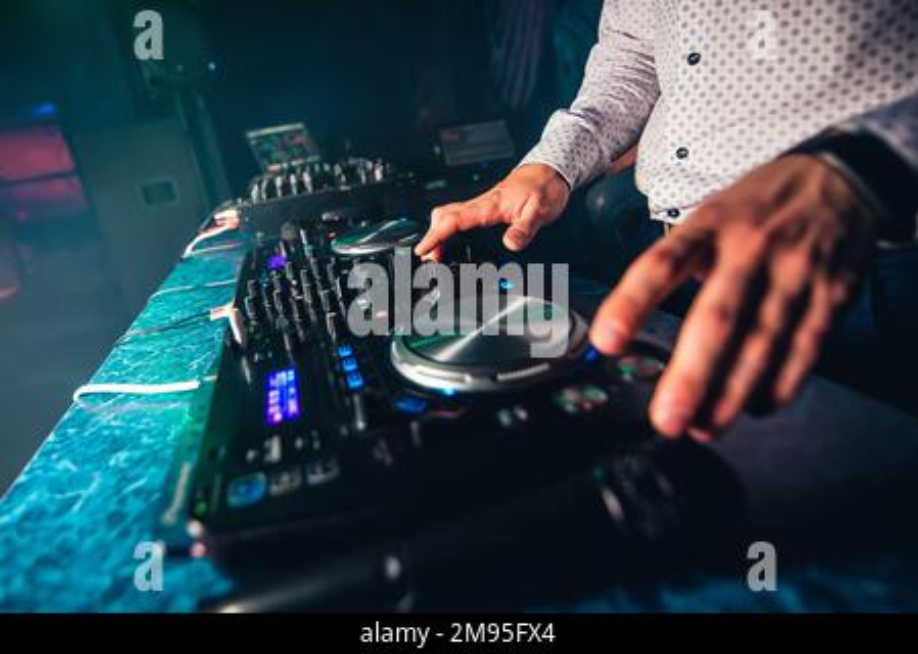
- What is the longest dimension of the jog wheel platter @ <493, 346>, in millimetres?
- Roughly 165 mm.
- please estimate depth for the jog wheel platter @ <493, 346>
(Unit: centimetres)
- Roughly 55.8 cm.
